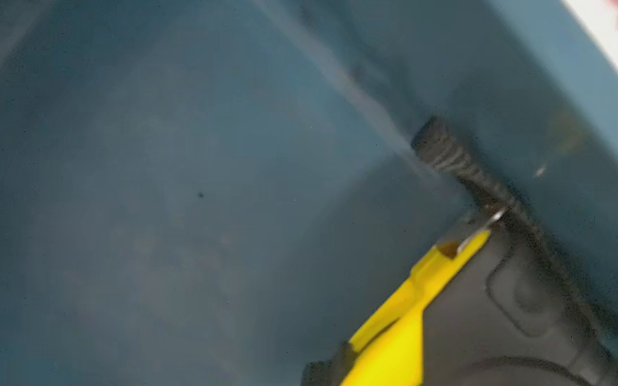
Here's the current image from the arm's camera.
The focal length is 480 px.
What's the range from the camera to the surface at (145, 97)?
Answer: around 12.1 cm
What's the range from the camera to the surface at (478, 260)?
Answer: around 7.8 cm
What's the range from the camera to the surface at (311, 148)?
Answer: around 11.5 cm
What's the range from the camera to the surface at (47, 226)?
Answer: around 12.6 cm
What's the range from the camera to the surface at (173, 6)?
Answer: around 11.7 cm
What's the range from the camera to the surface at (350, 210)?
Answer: around 11.4 cm
